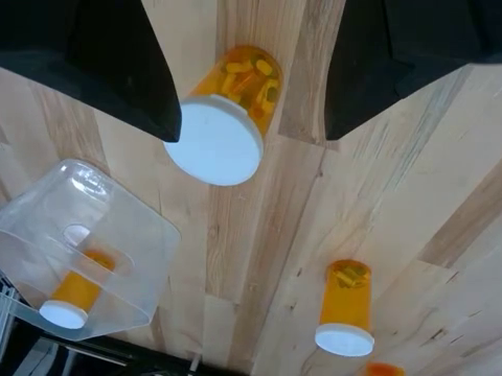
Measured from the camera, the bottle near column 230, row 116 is 14.2 centimeters away.
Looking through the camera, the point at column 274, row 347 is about 48.6 centimeters away.
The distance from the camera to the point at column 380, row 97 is 7.3 centimeters.
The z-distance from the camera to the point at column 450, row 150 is 19.6 centimeters.
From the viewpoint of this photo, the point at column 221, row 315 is 45.5 centimeters away.
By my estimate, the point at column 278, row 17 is 17.3 centimeters from the camera.
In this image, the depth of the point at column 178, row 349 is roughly 60.4 centimeters.
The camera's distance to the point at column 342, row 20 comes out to 8.5 centimeters.
